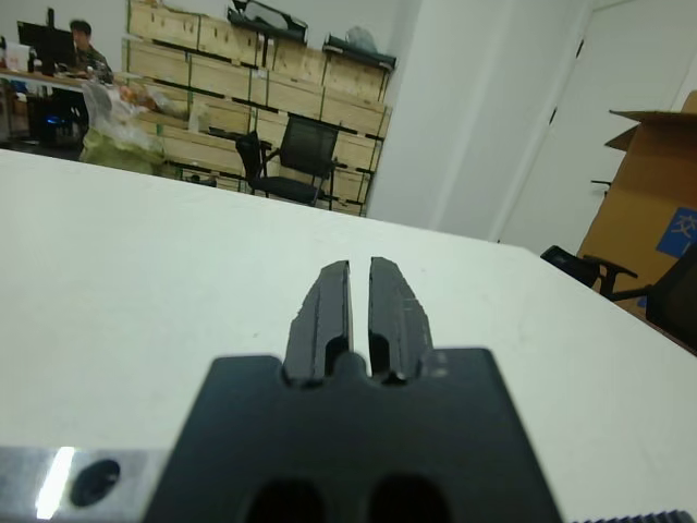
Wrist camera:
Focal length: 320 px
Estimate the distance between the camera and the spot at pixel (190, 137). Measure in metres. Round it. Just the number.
2.2
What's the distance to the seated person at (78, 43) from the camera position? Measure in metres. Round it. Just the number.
2.6
